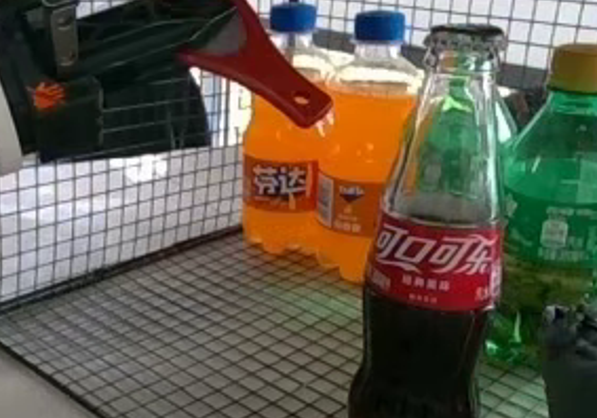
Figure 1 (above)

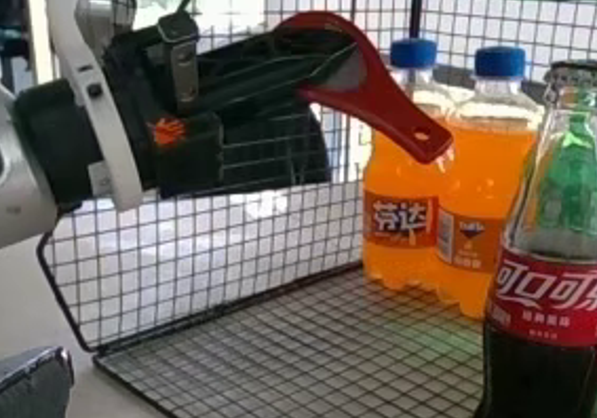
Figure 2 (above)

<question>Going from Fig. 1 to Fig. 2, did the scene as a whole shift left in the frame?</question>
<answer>no</answer>
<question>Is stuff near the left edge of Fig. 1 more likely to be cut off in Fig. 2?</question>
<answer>no</answer>
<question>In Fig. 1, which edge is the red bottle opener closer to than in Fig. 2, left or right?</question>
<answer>left</answer>
